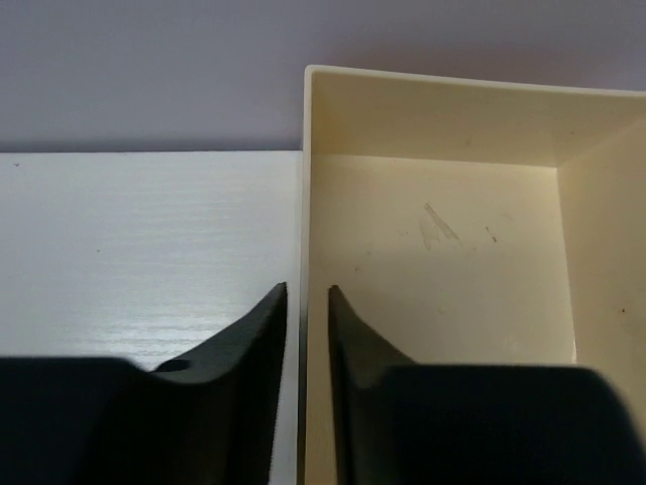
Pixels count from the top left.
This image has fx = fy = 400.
**Question:** Give me the fingertip distance to the box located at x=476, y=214. A rough figure will do. Write numbers in words.
**Answer:** eleven centimetres

